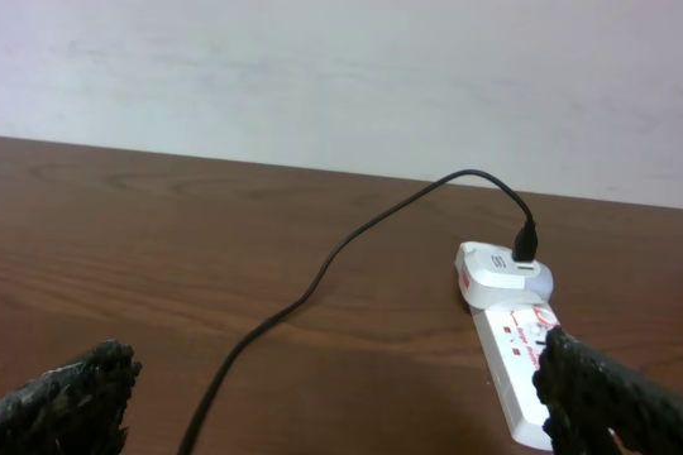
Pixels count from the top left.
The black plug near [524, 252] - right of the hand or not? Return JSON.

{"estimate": true}

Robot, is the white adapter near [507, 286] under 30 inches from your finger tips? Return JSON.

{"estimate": true}

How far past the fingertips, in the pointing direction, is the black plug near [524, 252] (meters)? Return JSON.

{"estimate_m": 0.225}

